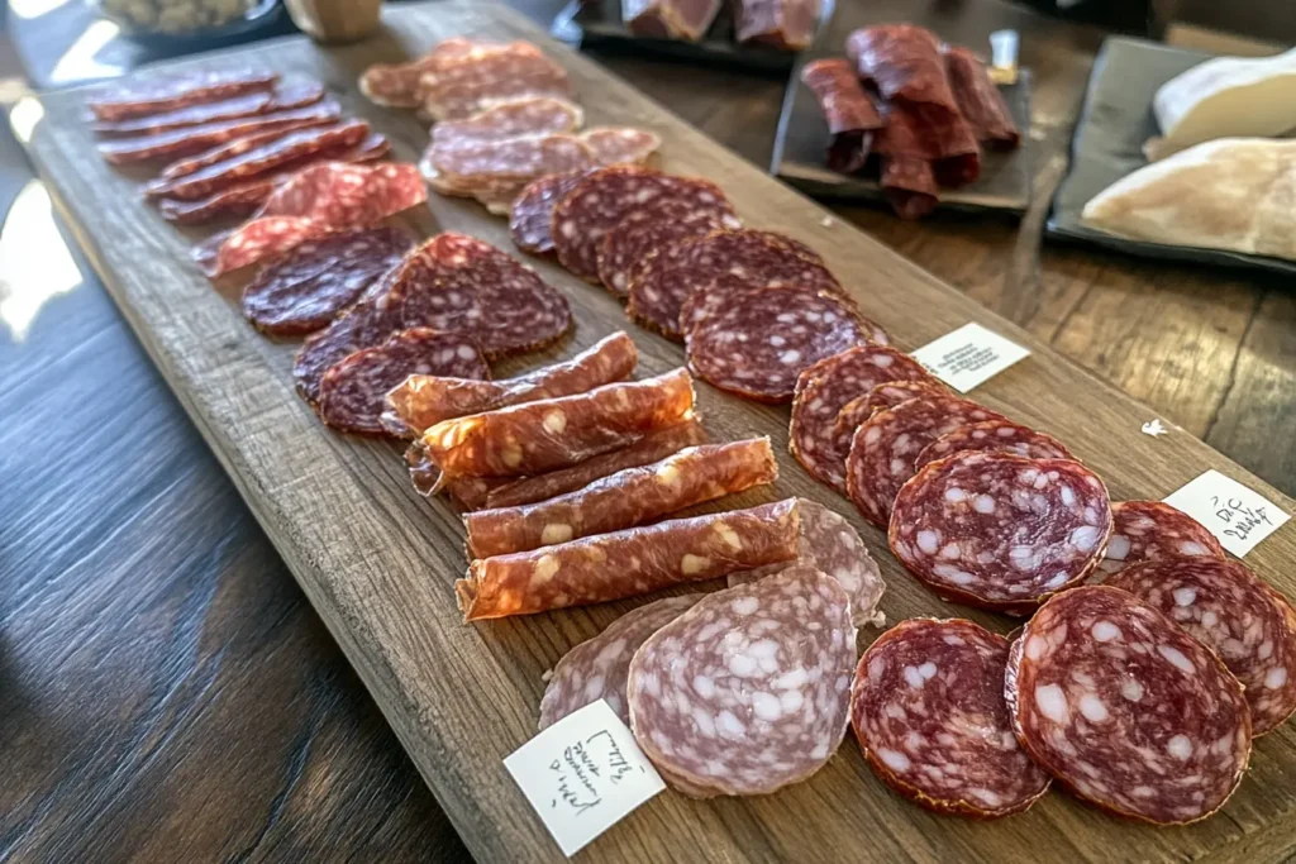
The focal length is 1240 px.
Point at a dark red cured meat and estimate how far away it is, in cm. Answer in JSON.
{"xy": [1127, 707], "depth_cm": 27.6}
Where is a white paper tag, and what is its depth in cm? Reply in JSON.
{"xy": [968, 357], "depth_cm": 39.1}
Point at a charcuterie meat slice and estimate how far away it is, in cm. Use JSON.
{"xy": [630, 562], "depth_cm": 31.5}
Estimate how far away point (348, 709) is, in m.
0.335
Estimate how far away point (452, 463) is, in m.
0.341
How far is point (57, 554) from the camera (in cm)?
36.9
